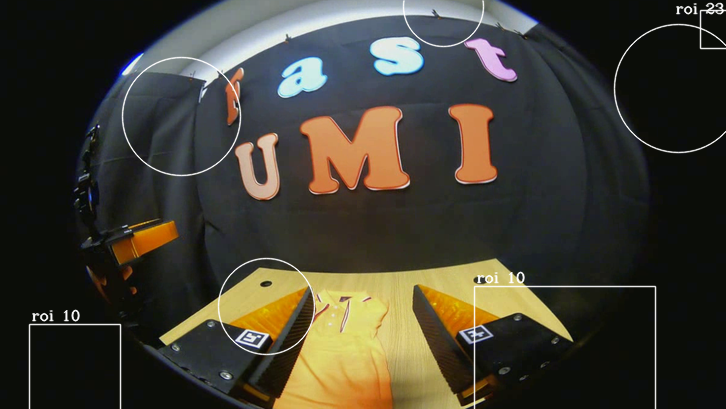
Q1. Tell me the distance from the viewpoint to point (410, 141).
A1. 55.7 cm, roughly.

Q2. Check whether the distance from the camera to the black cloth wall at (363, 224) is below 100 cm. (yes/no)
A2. yes

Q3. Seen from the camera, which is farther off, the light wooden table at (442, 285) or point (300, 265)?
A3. My answer is point (300, 265).

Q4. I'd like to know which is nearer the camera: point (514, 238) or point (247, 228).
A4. Closer: point (514, 238)

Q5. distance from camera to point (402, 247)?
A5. Close to 66.4 cm.

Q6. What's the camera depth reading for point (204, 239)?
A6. Estimated at 71.1 cm.

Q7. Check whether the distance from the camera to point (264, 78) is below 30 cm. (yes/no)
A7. no

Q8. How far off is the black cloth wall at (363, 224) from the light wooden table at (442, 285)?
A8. Straight line: 35.9 cm.

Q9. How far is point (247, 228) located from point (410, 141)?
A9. ~79.0 cm

